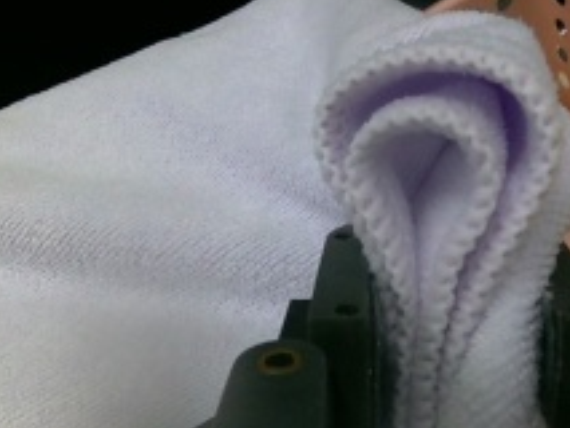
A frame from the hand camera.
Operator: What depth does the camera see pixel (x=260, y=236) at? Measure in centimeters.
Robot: roughly 15.3 centimeters
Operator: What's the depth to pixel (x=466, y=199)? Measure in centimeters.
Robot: roughly 8.1 centimeters
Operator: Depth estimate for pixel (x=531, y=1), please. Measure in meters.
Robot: roughly 0.248 meters
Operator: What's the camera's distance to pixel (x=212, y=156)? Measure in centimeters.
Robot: roughly 17.4 centimeters
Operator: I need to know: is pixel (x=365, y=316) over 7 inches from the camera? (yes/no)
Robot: no
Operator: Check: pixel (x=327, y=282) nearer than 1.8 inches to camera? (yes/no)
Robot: no
